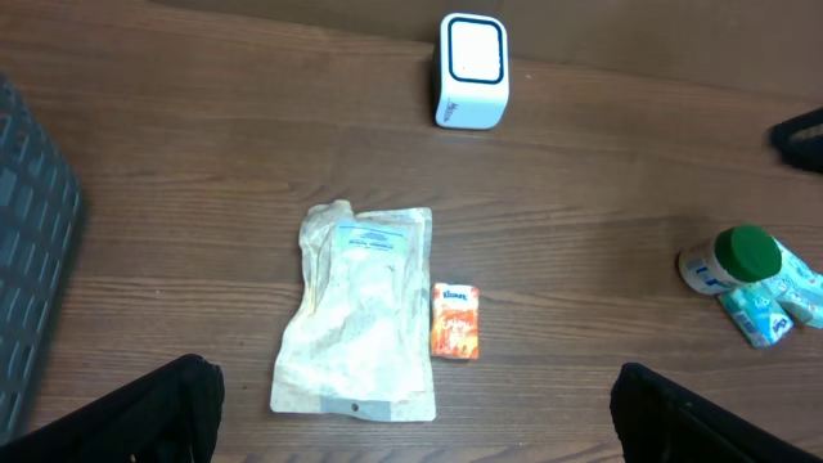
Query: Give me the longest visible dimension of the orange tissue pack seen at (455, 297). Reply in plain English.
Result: Looks like 3.0 inches.
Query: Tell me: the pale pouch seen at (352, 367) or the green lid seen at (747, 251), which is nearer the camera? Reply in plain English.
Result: The pale pouch is closer to the camera.
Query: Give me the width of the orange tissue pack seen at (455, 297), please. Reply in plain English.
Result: That'd be about 1.9 inches.
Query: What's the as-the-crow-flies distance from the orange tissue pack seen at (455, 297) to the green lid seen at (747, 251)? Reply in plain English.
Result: About 13.6 inches.
